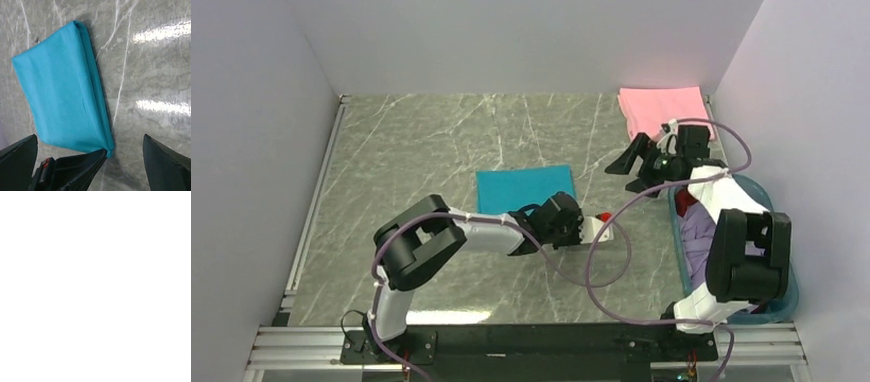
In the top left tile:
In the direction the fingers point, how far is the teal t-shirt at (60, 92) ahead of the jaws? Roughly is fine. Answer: 15cm
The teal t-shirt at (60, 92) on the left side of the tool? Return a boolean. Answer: true
